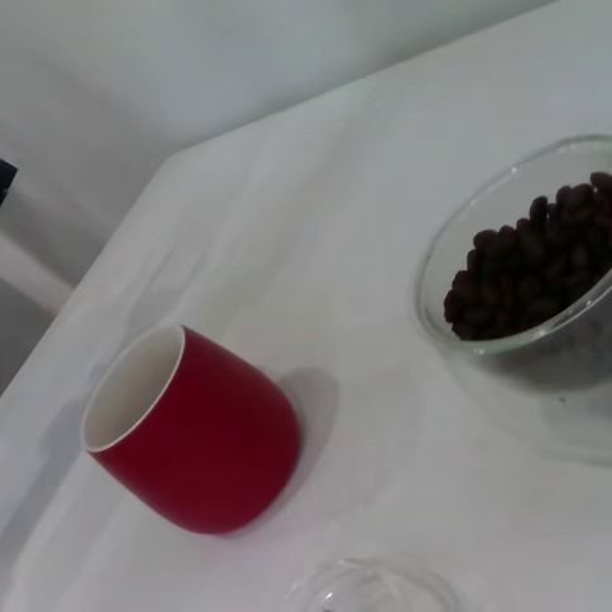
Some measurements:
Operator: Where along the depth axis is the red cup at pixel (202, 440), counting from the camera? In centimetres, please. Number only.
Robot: 34.3
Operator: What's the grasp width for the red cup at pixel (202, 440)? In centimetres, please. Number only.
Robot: 10.4
